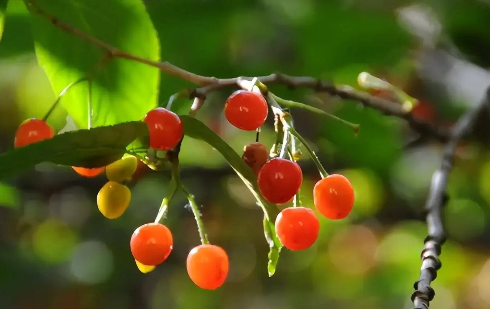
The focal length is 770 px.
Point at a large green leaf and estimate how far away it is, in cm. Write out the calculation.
Position in the image: (246, 177)
Edge pixels: (184, 115), (278, 259)
Apparent size = sqrt((278 - 184)**2 + (259 - 115)**2) = 172 px
Real size ~ 3.5 cm
Distance = focal length * real size / apparent size = 770 * 3.5 / 172 = 15.7 cm
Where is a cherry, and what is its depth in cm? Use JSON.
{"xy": [208, 266], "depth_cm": 15.7}
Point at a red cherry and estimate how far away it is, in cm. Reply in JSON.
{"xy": [334, 196], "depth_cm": 15.7}
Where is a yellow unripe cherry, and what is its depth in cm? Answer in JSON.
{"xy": [113, 199], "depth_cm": 15.9}
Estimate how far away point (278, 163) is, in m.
0.147
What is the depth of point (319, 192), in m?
0.159
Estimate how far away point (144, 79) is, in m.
0.189
